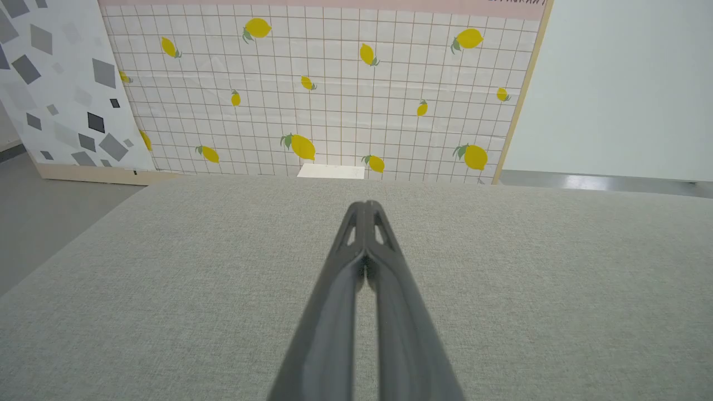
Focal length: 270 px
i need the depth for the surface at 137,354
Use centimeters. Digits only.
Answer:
18.8
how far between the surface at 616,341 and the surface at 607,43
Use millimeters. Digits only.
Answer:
1110
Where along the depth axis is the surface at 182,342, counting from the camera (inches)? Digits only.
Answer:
7.8
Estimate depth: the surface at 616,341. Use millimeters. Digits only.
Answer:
201
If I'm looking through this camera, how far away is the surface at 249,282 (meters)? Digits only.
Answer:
0.245
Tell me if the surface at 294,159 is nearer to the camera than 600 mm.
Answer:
nope
